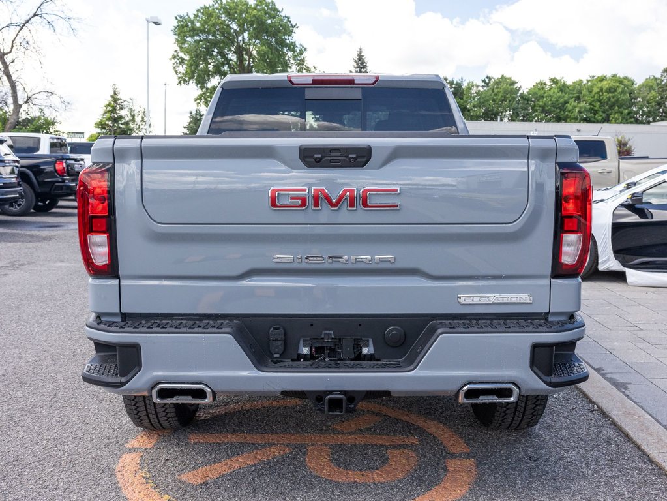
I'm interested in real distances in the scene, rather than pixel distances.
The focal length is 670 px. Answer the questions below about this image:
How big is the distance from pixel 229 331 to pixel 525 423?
186cm

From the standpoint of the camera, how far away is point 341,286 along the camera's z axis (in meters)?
3.08

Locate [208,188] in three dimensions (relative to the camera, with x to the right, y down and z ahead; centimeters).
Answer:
(-56, -27, 300)

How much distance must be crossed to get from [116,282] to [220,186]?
0.65 meters

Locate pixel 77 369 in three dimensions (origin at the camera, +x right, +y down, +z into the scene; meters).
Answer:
(-1.98, 0.92, 5.19)

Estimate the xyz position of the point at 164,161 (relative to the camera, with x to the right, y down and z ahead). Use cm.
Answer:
(-75, -40, 300)

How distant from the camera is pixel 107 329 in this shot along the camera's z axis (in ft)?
10.0

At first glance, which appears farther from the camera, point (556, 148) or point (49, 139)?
point (49, 139)

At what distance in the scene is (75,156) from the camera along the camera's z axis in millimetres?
18703

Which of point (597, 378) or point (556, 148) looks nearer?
point (556, 148)

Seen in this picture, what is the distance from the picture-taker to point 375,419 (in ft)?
13.8

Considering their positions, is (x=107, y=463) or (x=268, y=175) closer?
(x=268, y=175)

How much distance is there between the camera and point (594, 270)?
9047mm

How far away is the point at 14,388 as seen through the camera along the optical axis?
15.6ft

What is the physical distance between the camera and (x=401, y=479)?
11.1 feet

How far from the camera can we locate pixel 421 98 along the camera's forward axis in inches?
189

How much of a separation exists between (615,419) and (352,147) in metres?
2.53

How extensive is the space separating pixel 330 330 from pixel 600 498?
5.04ft

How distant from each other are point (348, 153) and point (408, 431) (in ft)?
6.07

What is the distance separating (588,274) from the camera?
9164 millimetres

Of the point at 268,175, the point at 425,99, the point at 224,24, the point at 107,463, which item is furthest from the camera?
the point at 224,24

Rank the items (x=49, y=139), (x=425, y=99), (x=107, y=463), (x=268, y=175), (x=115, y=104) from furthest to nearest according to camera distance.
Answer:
(x=115, y=104)
(x=49, y=139)
(x=425, y=99)
(x=107, y=463)
(x=268, y=175)

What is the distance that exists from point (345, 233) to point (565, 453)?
1863 mm
